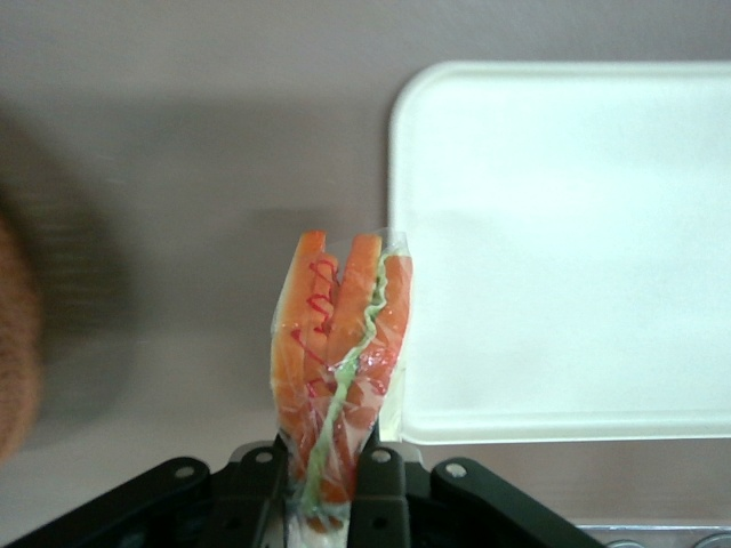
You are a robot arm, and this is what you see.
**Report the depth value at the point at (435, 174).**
10.2 inches

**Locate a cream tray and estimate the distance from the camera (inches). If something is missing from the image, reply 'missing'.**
(571, 252), 11.2 inches

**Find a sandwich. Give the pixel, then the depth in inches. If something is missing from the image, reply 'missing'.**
(339, 365), 5.2 inches

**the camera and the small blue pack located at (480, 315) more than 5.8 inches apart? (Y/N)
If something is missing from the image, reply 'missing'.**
missing

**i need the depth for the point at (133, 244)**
10.9 inches

